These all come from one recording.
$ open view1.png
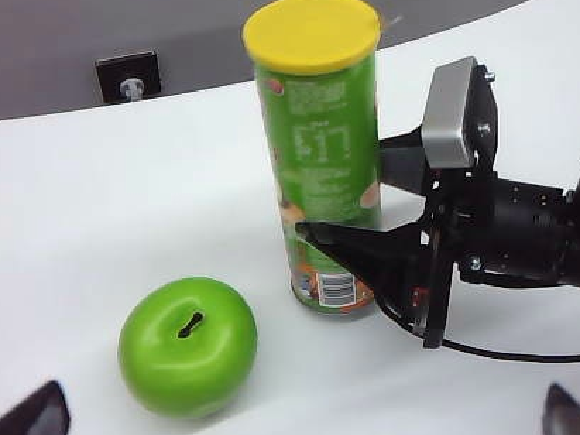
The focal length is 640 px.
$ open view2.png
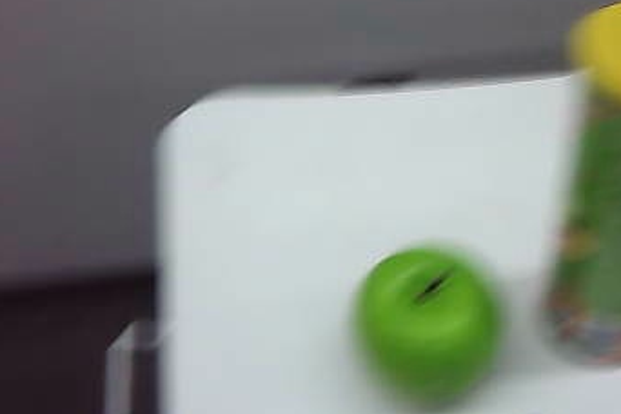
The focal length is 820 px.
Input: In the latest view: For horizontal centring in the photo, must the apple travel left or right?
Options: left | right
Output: left
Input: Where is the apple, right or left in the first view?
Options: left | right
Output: left
